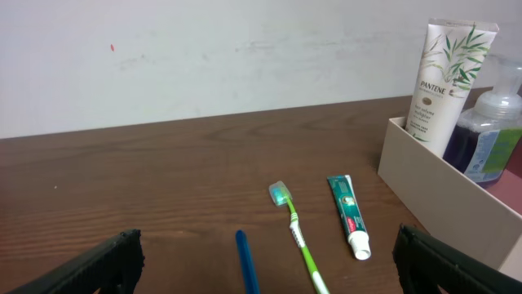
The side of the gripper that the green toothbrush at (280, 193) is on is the right.
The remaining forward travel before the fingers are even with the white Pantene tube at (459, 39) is 20.9 cm.
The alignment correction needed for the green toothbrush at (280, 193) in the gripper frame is 2.3 cm right and 14.3 cm down.
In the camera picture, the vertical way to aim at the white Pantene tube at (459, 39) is up.
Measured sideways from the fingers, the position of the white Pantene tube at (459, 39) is 19.4 cm right.
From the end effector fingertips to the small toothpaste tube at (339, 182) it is 29.2 cm.
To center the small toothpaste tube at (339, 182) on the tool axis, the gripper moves 10.5 cm right and 13.3 cm down.
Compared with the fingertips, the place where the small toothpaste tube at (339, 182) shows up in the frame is higher.
